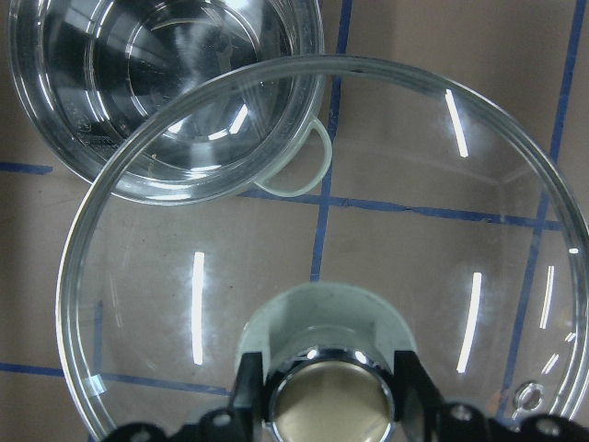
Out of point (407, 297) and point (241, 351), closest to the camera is point (241, 351).
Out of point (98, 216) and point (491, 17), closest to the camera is point (98, 216).
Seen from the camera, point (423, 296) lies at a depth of 478 millimeters.
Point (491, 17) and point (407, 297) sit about 305 millimeters from each other.
